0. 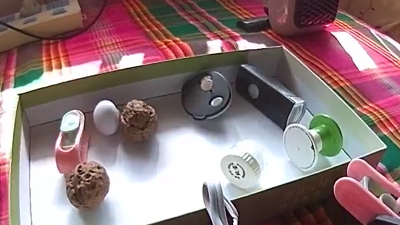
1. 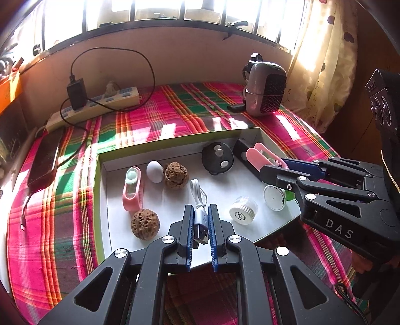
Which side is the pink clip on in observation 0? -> right
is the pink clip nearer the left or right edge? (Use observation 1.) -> left
